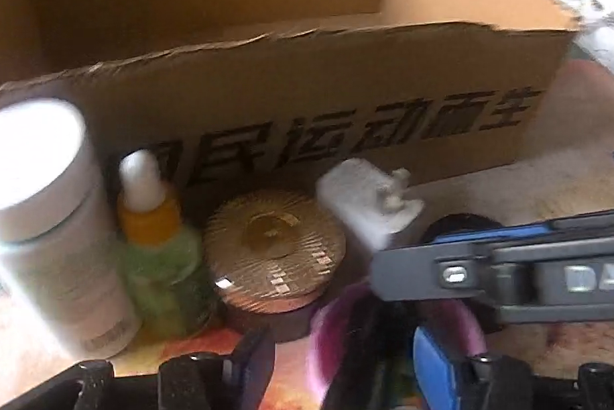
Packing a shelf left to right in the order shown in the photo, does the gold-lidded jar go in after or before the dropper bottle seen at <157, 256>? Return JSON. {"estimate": "after"}
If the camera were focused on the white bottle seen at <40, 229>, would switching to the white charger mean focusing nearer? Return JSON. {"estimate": "no"}
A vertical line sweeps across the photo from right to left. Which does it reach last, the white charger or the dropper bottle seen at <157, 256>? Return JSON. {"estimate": "the dropper bottle"}
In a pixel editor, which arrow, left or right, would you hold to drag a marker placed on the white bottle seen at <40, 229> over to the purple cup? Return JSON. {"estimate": "right"}
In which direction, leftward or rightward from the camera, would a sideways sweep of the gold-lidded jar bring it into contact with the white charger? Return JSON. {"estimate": "rightward"}
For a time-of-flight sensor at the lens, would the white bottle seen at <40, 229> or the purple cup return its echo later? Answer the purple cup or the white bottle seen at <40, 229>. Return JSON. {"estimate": "the purple cup"}
